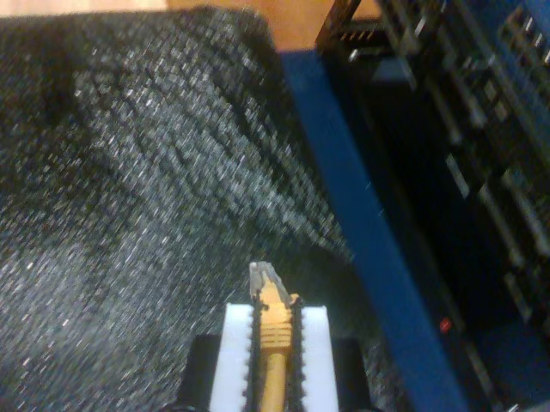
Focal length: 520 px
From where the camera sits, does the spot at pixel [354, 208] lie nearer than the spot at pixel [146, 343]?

nope

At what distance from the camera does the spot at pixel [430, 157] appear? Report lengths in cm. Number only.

55.8

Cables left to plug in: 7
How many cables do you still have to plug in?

I still have 7 cables to plug in.

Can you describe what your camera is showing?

My gripper is holding a yellow cable with a clear connector over a shiny black textured surface, beside a blue-edged piece of equipment with dark slotted parts.

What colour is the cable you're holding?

Yellow

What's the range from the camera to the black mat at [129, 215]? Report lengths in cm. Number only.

44.0

